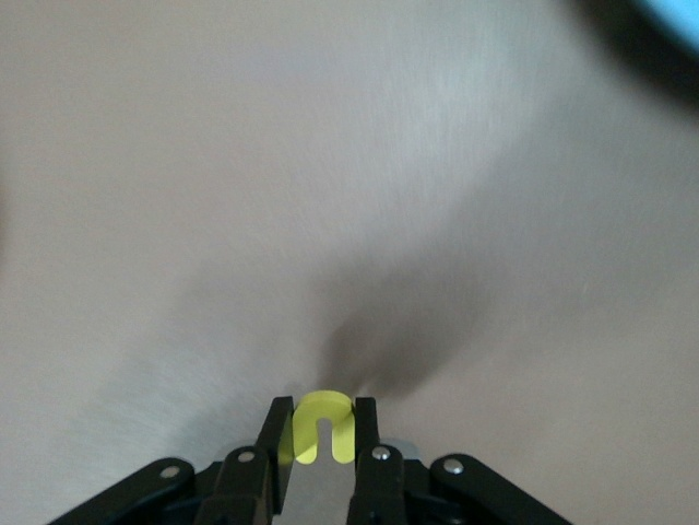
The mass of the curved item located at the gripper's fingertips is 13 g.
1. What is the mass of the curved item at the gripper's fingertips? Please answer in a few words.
13 g
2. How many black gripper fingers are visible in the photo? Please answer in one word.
Two
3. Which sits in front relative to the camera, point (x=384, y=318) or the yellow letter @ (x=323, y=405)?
The yellow letter @ (x=323, y=405).
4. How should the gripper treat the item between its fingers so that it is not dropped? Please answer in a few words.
Maintain a steady, gentle grip.
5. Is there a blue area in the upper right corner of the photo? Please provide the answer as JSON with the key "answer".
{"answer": "yes"}
